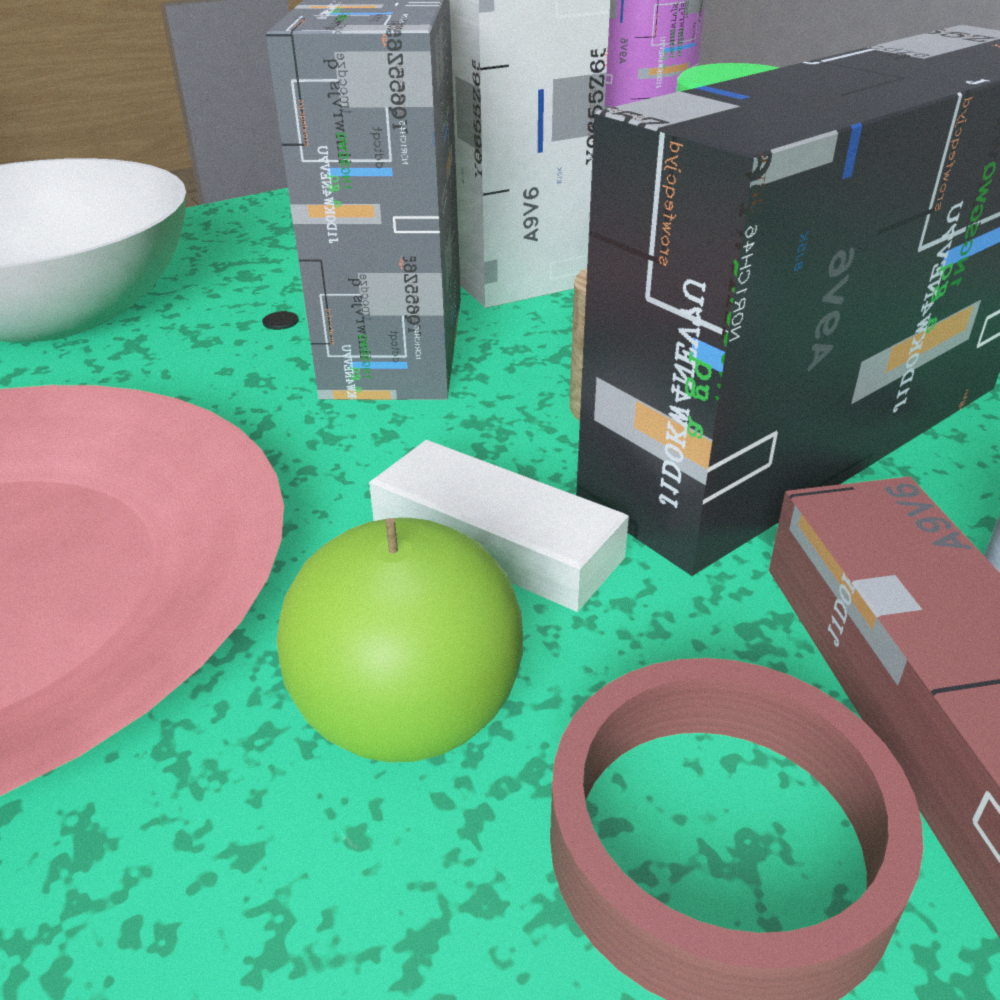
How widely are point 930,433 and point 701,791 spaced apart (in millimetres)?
231

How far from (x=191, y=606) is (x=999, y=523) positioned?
0.275 m

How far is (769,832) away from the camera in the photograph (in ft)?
0.842

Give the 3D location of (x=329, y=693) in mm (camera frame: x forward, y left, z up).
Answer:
(243, 44, -50)

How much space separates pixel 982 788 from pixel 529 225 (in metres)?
0.370

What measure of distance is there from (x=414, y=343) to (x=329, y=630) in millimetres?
213

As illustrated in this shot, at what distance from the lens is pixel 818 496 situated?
1.043ft

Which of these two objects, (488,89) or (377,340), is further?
(488,89)

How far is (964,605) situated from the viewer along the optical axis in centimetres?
27.4

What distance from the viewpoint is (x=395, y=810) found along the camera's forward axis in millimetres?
263

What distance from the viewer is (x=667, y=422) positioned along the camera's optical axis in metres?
0.319

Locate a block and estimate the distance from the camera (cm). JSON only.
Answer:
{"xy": [508, 520], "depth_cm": 33.3}

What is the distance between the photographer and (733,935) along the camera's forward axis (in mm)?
209

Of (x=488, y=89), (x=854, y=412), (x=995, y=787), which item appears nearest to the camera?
(x=995, y=787)

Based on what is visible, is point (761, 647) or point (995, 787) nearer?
point (995, 787)

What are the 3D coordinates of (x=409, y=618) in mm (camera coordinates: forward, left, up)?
(240, 23, -30)

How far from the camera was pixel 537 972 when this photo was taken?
0.743 feet

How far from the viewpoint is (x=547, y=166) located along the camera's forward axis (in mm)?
495
